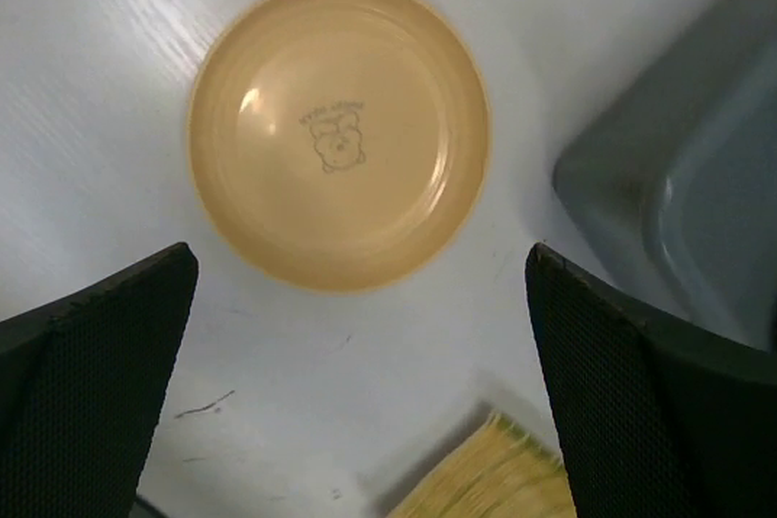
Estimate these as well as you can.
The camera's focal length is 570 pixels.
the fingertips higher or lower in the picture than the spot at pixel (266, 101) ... Lower
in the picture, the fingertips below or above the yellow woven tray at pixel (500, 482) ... Above
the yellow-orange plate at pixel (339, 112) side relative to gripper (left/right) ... Left
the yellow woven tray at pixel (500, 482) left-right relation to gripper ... Right
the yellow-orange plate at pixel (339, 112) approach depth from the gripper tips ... 0.191 m
